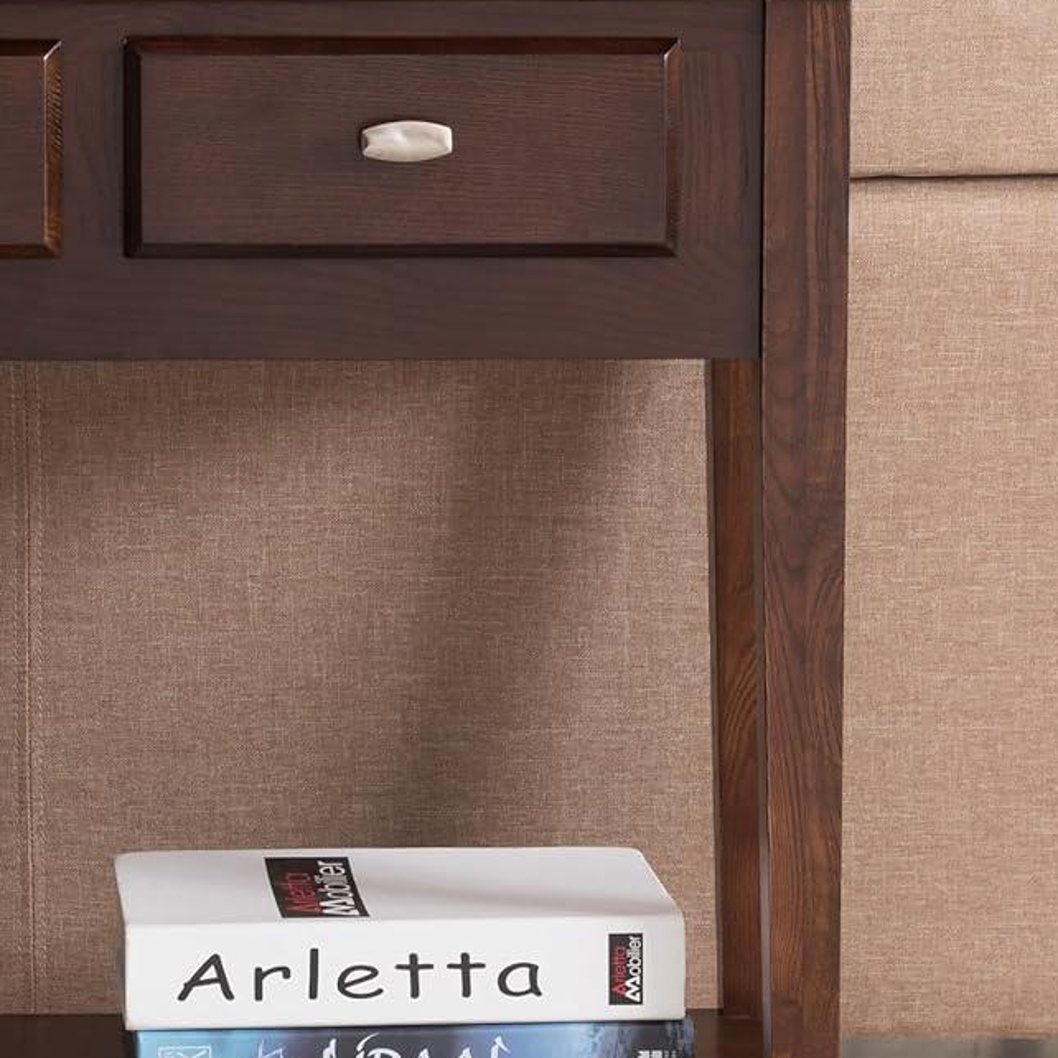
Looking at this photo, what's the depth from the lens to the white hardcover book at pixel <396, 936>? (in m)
2.03 m
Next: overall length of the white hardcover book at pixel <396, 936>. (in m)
0.26 m
